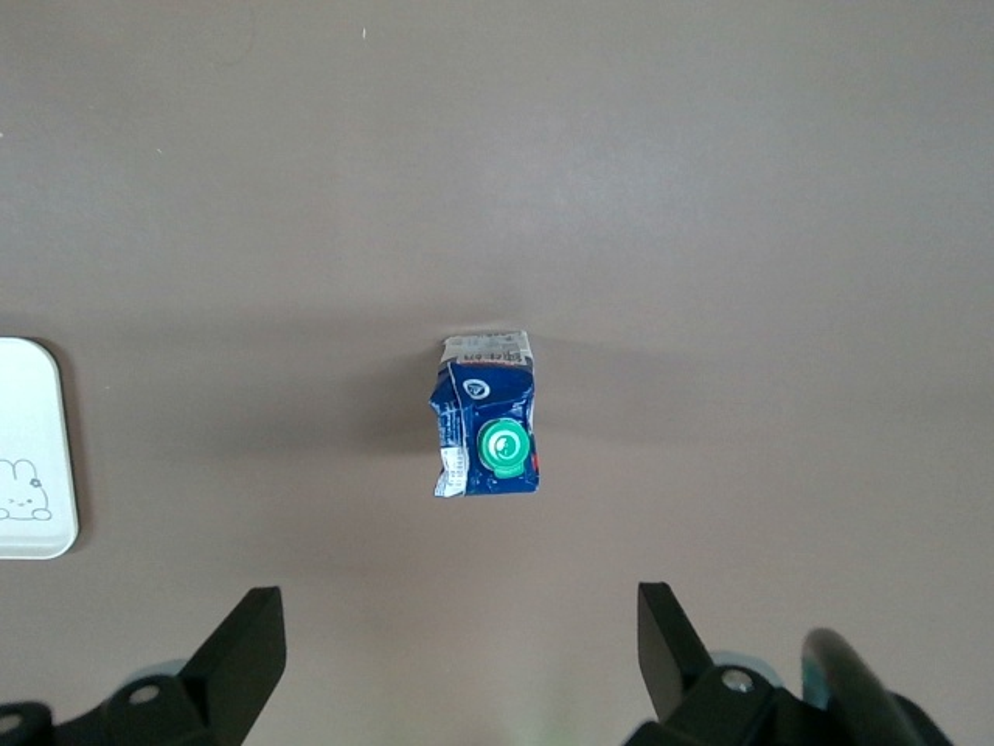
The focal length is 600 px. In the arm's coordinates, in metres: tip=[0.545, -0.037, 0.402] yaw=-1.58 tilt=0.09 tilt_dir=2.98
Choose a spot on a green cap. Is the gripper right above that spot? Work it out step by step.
Green cap: at (505, 446)
Going straight down, the gripper lands at: (483, 404)
Error right in the picture ~ 0.013 m
Error up in the picture ~ -0.025 m
Picture right, in the arm's axes = (cos(yaw), sin(yaw)) = (cos(-1.58), sin(-1.58)) = (-0.009, -1.000)
Picture up, in the arm's axes = (-sin(yaw), cos(yaw)) = (1.000, -0.009)
Move = error right * picture right + error up * picture up = 0.013 * (-0.009, -1.000) + (-0.025) * (1.000, -0.009) = (-0.025, -0.013) m
New position = tip + move = (0.545, -0.037) + (-0.025, -0.013) = (0.520, -0.050) m
Distance to move = sqrt((-0.025)**2 + (-0.013)**2) = 0.028 m
Lined up (within 0.02 m)? 0.028 >= 0.02, so no
